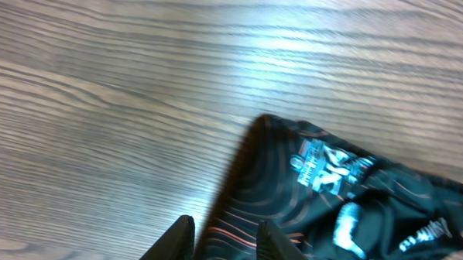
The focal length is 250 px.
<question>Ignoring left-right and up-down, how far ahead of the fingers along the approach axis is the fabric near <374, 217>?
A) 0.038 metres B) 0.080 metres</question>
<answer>B) 0.080 metres</answer>
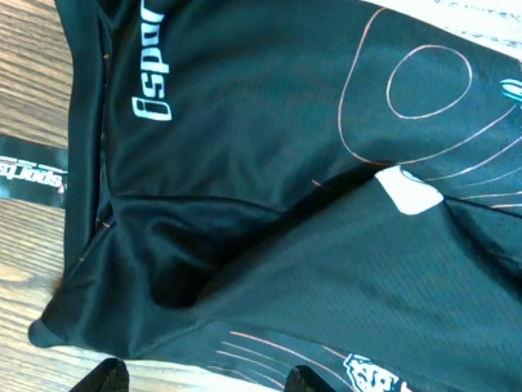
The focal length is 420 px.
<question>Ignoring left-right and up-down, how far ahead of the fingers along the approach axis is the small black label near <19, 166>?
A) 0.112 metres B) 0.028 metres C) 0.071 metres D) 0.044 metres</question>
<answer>A) 0.112 metres</answer>
